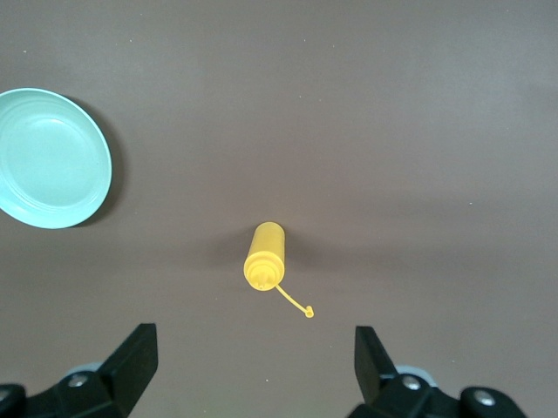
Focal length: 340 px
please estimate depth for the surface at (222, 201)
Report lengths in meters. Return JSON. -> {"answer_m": 0.512}
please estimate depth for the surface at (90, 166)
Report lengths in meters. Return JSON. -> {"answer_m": 0.495}
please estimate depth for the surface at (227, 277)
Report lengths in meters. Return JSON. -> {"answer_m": 0.544}
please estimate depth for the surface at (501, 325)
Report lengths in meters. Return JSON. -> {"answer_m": 0.561}
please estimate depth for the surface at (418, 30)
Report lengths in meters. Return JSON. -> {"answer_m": 0.448}
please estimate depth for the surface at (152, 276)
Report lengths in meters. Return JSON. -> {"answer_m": 0.545}
